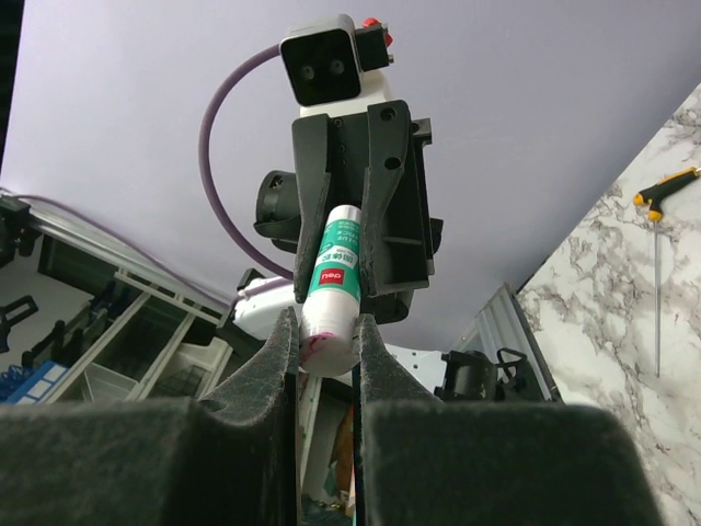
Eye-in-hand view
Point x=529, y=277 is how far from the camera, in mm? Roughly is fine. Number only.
785
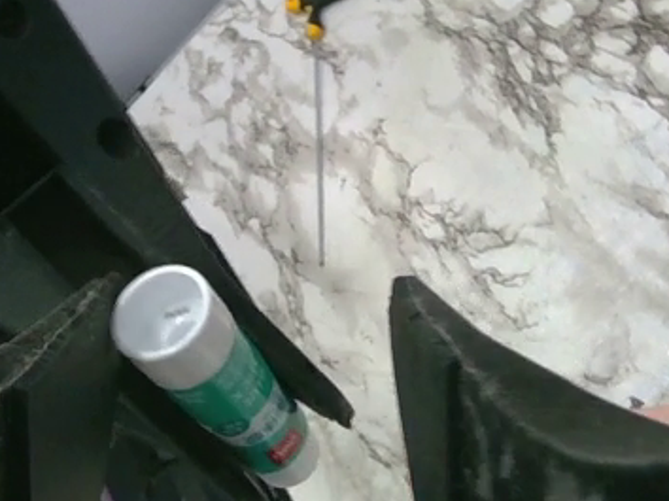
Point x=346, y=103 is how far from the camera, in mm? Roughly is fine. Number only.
590
